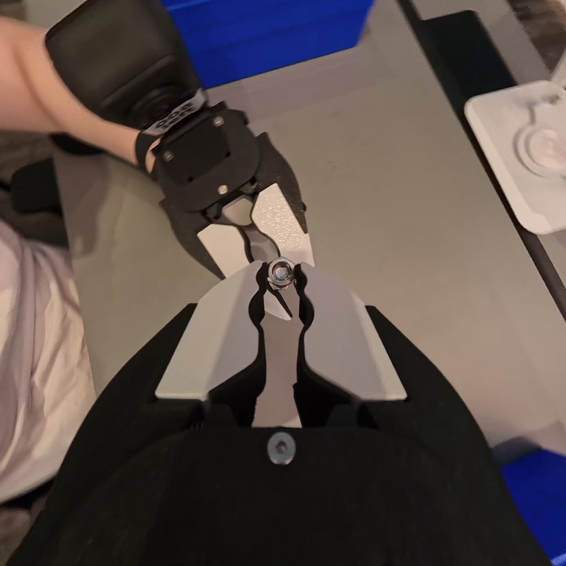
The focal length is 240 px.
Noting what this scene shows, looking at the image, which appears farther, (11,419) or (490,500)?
(11,419)

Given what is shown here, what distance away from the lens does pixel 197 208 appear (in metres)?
0.163

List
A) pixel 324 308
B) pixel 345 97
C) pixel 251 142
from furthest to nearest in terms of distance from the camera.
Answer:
pixel 345 97, pixel 251 142, pixel 324 308

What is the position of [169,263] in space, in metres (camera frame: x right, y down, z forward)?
(-0.147, -0.025, 0.307)

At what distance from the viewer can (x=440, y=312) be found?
305 millimetres

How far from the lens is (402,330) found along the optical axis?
0.299 metres

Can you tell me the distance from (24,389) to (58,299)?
10.4 centimetres

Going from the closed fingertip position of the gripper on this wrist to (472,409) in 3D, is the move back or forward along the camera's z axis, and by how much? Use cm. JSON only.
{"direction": "forward", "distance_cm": 14.1}

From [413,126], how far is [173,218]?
378 millimetres

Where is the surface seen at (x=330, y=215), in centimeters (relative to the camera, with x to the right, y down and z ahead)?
(6.4, -9.2, 32.5)

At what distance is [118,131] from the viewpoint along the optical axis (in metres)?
0.259

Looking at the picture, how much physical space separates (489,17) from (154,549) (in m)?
0.701

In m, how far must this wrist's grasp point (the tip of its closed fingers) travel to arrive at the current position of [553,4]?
0.387

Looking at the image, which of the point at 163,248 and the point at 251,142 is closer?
the point at 251,142

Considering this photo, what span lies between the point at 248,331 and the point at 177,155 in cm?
14.1

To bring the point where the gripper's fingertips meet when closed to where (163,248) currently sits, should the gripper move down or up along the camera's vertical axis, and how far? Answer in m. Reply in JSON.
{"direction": "up", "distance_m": 0.036}

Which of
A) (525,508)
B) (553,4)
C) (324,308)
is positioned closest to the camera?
(324,308)

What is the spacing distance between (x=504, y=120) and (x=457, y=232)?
7.82 inches

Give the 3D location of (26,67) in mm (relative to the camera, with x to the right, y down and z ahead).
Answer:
(-272, -229, 252)

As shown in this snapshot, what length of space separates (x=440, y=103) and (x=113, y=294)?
1.771ft

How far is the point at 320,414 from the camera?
0.278 m

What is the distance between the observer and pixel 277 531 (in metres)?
0.039

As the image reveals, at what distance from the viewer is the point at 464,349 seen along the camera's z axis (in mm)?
297

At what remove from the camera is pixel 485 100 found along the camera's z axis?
359 millimetres

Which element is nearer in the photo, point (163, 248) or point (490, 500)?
point (490, 500)

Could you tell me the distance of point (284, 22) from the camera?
0.303 m

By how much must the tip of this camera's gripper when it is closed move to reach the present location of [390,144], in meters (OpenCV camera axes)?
(0.157, -0.193, 0.204)
